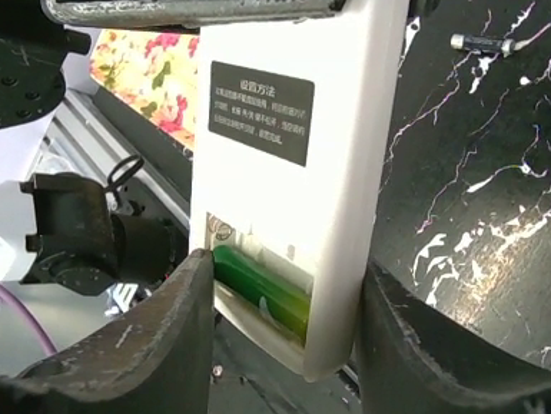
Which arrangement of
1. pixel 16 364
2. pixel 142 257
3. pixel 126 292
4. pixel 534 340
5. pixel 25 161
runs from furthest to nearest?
pixel 25 161, pixel 16 364, pixel 126 292, pixel 142 257, pixel 534 340

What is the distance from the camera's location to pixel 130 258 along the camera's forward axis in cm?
49.2

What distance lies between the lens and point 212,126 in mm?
139

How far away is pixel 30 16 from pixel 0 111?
4.9 cm

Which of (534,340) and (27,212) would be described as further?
(27,212)

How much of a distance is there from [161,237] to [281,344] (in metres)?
0.405

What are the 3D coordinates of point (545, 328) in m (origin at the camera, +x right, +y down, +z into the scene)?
(0.159, 0.071, 0.324)

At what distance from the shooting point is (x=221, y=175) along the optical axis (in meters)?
0.139

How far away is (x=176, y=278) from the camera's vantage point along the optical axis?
0.123m

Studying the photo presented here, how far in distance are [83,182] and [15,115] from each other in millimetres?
199

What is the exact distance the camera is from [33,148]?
75.2cm

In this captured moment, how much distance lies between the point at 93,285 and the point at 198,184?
13.83 inches

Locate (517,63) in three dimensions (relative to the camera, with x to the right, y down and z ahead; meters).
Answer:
(0.158, -0.094, 0.358)

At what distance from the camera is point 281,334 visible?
5.14 inches

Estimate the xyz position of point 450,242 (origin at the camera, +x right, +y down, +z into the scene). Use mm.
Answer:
(116, 24, 370)

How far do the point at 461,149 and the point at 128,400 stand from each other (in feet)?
1.129

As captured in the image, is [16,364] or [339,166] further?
[16,364]

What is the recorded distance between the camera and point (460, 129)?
0.377 meters

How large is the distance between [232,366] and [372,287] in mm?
376

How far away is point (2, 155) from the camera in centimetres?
73.1

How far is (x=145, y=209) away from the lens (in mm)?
577

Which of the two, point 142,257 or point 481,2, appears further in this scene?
point 142,257

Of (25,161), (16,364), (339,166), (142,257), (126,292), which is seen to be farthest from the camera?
(25,161)
